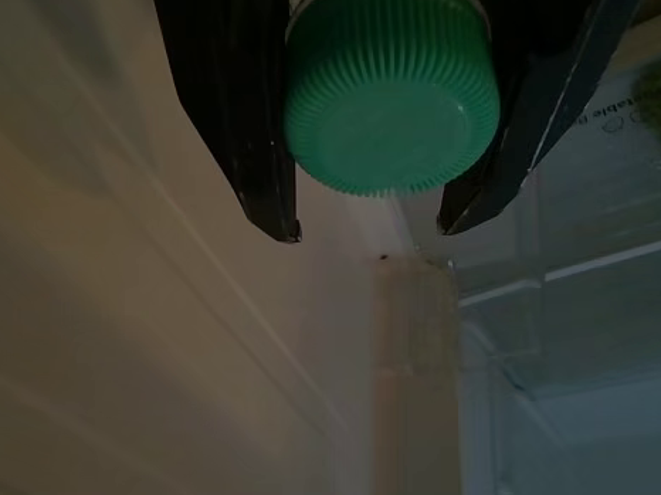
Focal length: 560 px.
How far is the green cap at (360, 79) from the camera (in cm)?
7.0
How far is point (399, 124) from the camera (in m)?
0.072
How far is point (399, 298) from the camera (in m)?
0.440
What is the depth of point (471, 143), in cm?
7.4
